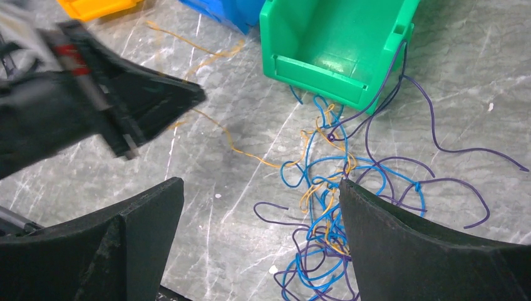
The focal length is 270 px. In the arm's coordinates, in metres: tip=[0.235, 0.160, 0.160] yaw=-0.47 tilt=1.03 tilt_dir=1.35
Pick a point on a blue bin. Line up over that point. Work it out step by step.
Blue bin: pixel (237, 12)
Where the gripper would land: (319, 181)
Gap right in the image ~ -0.070 m
Gap up in the image ~ 0.173 m
Image right, in the arm's axes = (cos(yaw), sin(yaw)) = (cos(-0.47), sin(-0.47)) = (0.892, -0.453)
Image up, in the arm's axes = (-sin(yaw), cos(yaw)) = (0.453, 0.892)
Move = gap right * image right + gap up * image up = -0.070 * (0.892, -0.453) + 0.173 * (0.453, 0.892) = (0.016, 0.186) m
New position = tip + move = (0.235, 0.160) + (0.016, 0.186) = (0.251, 0.346) m
Distance to move = sqrt(0.016**2 + 0.186**2) = 0.187 m
Lined up already (within 0.02 m)? 0.187 >= 0.02, so no
